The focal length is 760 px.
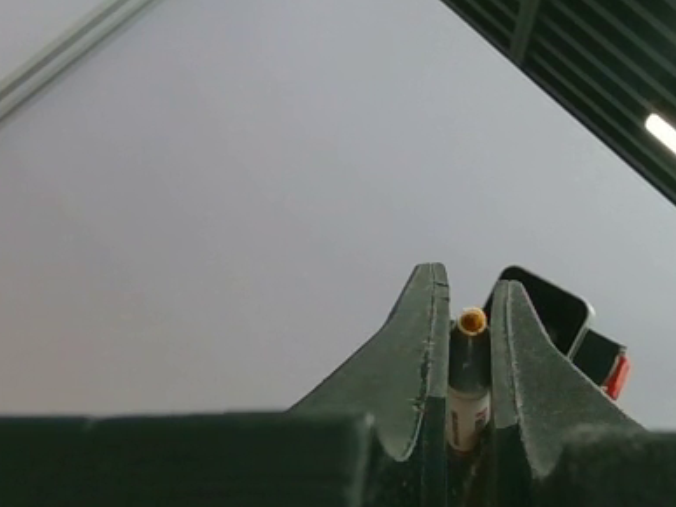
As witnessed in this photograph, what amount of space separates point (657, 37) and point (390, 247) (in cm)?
244.8

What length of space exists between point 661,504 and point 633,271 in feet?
3.04

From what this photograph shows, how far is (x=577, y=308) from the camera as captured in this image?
30.2 cm

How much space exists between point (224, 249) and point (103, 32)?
0.33 m

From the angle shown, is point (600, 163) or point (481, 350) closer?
point (481, 350)

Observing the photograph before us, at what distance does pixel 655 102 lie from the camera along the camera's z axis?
3.12m

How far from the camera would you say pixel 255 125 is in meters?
0.96

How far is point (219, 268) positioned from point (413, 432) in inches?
33.84

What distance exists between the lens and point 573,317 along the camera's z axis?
0.991ft

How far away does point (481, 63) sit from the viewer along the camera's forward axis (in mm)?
970

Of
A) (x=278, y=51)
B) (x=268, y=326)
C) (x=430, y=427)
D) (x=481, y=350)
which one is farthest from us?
(x=278, y=51)

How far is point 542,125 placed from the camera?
944mm

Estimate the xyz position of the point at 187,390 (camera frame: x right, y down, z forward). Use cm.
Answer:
(-16.0, 15.0, 88.9)

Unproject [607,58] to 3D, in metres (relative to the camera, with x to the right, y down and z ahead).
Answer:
(1.207, -0.877, 3.205)

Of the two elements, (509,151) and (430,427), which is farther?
(509,151)

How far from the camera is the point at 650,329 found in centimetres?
87.0

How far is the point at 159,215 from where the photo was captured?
94.2cm

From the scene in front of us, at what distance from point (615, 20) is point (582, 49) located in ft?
1.09

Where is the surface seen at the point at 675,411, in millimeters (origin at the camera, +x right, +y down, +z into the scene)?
(395, 188, 845)

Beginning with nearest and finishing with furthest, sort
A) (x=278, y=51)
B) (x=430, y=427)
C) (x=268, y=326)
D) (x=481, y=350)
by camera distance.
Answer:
(x=430, y=427), (x=481, y=350), (x=268, y=326), (x=278, y=51)

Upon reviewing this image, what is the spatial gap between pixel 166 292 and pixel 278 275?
127 millimetres

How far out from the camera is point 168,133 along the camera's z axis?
967 mm
